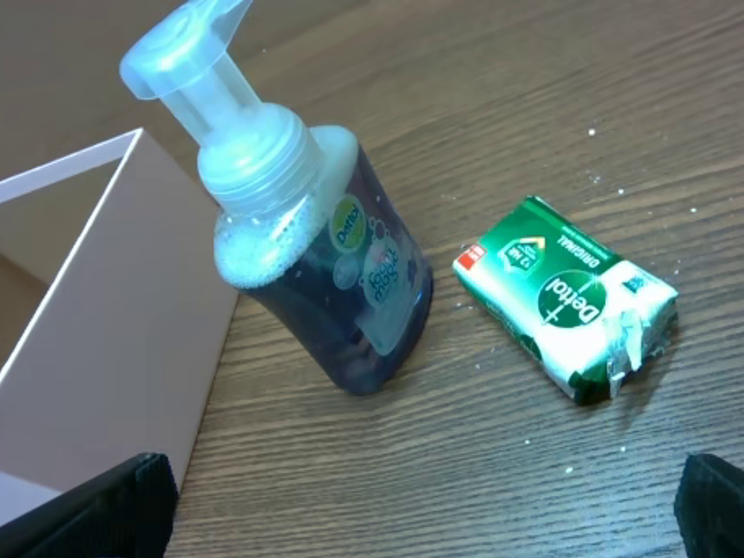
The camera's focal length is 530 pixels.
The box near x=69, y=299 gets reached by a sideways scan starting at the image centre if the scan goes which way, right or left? left
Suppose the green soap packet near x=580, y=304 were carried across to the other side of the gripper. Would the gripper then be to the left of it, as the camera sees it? no
